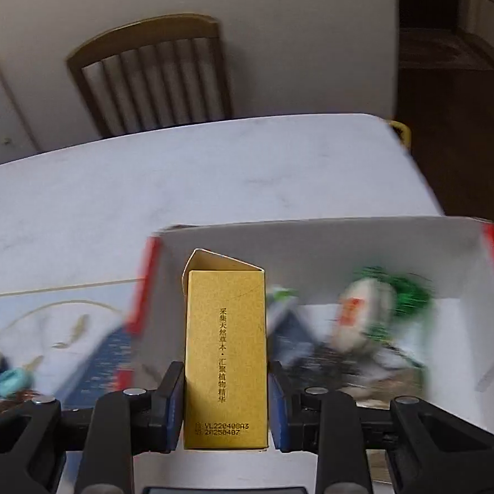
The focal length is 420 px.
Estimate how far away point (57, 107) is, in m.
1.251
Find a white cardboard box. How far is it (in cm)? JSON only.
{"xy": [480, 374], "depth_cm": 29.5}
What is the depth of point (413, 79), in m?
1.971
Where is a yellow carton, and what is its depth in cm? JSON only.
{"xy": [227, 415], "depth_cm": 12.5}
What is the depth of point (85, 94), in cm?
108.3
